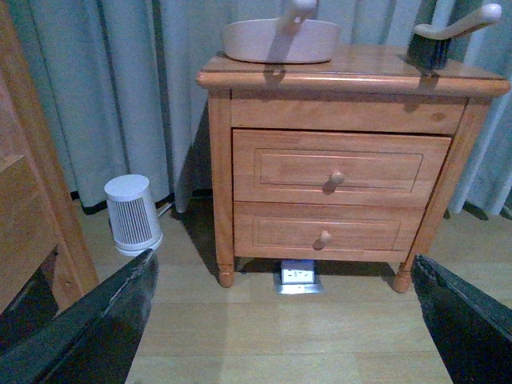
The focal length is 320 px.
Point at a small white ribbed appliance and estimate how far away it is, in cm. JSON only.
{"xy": [133, 214], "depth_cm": 77.6}
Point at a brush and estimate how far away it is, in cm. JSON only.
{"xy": [448, 36], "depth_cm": 50.3}
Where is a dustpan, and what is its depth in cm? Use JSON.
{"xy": [280, 41], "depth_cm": 53.0}
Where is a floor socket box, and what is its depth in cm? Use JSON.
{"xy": [298, 278], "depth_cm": 76.5}
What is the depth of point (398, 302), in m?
0.74
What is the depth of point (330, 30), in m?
0.55
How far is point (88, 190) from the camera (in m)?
0.93
